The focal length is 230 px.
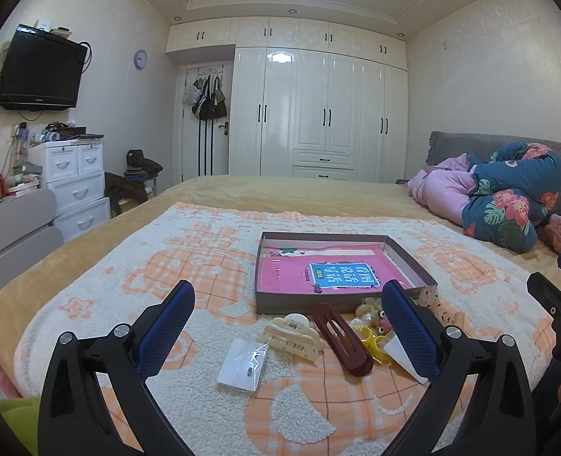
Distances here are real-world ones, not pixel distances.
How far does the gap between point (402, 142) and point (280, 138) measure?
1671 millimetres

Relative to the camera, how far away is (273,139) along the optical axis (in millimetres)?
2645

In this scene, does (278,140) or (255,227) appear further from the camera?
(278,140)

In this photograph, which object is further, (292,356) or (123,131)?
(123,131)

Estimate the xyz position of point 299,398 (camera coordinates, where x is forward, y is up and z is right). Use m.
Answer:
(0.175, -0.163, 0.017)

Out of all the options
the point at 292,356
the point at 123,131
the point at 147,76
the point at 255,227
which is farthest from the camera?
the point at 147,76

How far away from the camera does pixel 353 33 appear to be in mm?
2142

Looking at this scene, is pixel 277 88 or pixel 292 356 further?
pixel 277 88

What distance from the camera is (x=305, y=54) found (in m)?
2.272

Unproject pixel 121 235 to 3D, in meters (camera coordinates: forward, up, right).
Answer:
(0.507, -0.022, -0.424)

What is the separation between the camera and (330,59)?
2.299m

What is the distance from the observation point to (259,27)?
2098 mm

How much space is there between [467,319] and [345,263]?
27.2 cm

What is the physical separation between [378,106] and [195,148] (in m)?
2.658

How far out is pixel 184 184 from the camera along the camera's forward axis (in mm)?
1305

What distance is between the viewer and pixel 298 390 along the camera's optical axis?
0.605 ft

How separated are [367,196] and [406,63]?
271.1 cm

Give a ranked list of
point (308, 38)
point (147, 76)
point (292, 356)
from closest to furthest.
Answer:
point (292, 356)
point (147, 76)
point (308, 38)

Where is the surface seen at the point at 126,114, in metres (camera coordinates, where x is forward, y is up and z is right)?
(1.774, 1.159, -1.613)

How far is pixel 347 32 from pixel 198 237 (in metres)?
3.256

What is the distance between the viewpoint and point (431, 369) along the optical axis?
0.177 feet

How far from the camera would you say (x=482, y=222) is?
0.592 meters

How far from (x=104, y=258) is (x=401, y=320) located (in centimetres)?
51.4
